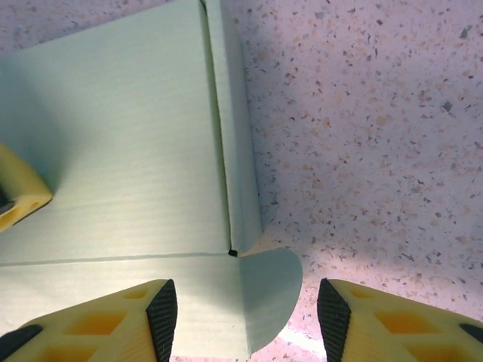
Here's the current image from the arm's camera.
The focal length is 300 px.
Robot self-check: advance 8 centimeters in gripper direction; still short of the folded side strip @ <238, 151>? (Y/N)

N

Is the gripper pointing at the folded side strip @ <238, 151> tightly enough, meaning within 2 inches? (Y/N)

Y

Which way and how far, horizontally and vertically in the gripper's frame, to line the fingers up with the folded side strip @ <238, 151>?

0.3 centimeters left; 3.2 centimeters up

